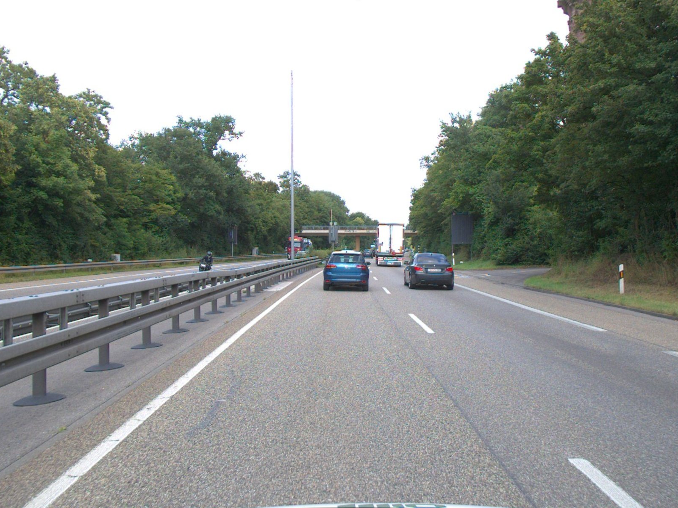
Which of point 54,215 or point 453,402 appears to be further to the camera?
point 54,215

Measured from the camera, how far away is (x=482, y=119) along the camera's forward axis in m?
73.1

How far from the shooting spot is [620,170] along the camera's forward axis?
79.3ft

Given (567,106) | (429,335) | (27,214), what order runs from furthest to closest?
(27,214) → (567,106) → (429,335)

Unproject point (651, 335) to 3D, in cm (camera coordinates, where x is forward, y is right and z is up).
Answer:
(1308, 604, -149)

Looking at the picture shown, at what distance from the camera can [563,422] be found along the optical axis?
625 centimetres

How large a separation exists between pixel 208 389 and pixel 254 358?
6.79 feet

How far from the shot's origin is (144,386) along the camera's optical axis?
7.74 m

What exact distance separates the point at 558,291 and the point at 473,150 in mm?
36466

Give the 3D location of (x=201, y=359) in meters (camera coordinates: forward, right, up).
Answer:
(9.63, -1.92, -1.41)

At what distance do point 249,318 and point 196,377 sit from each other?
6997 millimetres

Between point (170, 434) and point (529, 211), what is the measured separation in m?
49.3

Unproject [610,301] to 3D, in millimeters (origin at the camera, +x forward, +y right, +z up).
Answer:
(21172, 8479, -1420)

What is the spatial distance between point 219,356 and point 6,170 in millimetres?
30089

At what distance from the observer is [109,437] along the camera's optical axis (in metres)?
5.69

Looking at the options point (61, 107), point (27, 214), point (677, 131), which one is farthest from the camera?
point (61, 107)

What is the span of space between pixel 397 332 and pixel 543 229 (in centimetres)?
3910

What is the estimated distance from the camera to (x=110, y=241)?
56628 millimetres

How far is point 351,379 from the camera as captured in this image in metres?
8.16

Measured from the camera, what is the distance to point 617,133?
2605 cm

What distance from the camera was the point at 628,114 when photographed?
74.7 ft

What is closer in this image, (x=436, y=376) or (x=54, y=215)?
(x=436, y=376)
